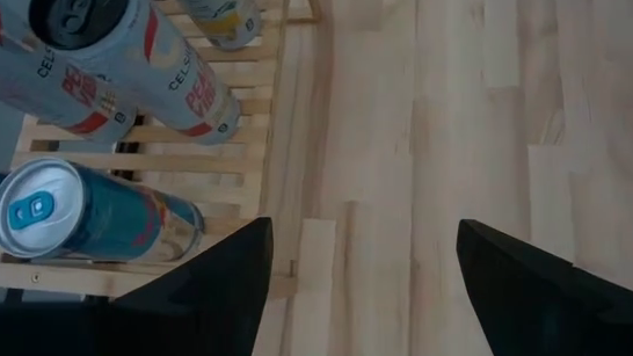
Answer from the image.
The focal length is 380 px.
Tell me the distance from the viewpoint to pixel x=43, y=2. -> About 199 millimeters.
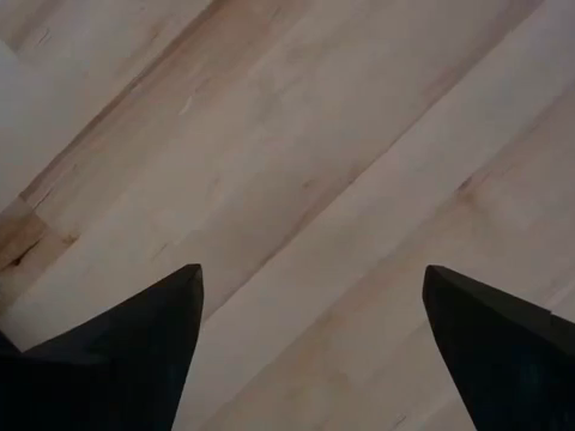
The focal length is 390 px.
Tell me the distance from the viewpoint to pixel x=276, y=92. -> About 232 millimeters.
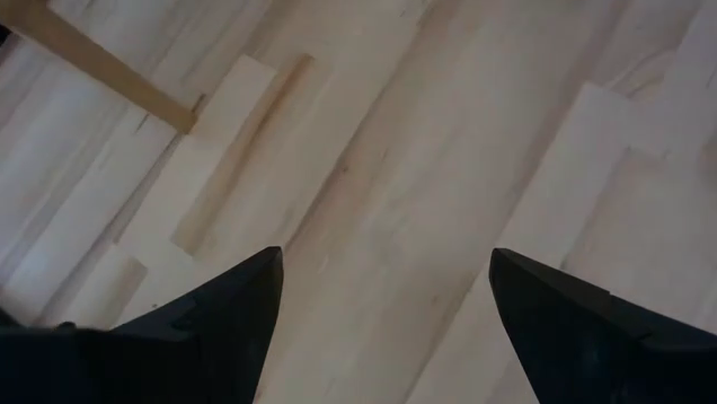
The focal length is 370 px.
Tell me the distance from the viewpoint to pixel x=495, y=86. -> About 292 millimeters.
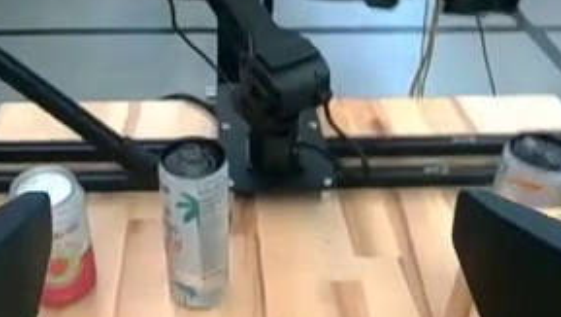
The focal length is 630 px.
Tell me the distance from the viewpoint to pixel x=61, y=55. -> About 2550 millimeters.
